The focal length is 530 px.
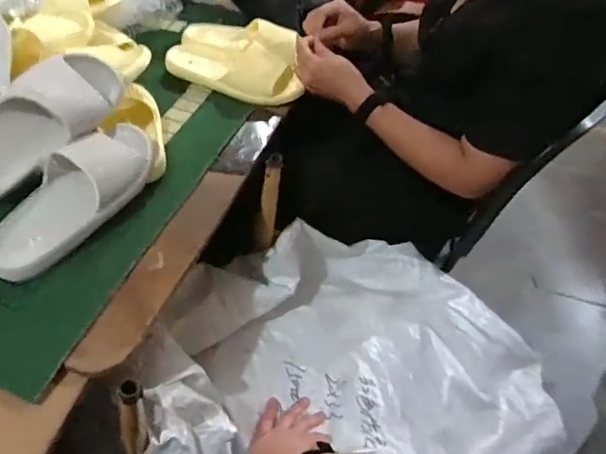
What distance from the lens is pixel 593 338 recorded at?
1624 millimetres

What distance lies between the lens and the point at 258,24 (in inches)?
39.37

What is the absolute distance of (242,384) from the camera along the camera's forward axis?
31.19 inches

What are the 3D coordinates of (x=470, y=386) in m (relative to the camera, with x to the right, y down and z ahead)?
(0.265, 0.253, 0.860)

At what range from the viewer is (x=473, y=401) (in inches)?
33.25

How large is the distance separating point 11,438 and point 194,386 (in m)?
0.22

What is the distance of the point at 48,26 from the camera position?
782 millimetres

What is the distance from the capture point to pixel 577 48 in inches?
32.03

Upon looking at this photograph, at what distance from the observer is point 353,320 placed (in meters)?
0.91

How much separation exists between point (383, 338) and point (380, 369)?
0.06 m

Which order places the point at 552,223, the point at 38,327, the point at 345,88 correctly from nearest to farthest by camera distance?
the point at 38,327, the point at 345,88, the point at 552,223

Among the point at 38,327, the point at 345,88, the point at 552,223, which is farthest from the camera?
the point at 552,223

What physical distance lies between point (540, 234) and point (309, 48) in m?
1.38

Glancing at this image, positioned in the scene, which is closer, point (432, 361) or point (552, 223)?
point (432, 361)

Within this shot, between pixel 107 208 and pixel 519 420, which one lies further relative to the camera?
pixel 519 420

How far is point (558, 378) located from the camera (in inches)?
68.05

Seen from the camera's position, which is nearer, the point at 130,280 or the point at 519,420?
the point at 130,280

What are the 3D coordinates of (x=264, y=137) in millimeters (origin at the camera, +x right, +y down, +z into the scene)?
(-63, -147, 871)

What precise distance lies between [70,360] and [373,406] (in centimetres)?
45.8

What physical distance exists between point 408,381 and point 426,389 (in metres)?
0.03

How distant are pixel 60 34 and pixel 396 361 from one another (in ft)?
2.39

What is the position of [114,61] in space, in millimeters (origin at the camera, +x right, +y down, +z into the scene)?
(-285, -250, 786)

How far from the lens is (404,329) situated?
2.976 feet
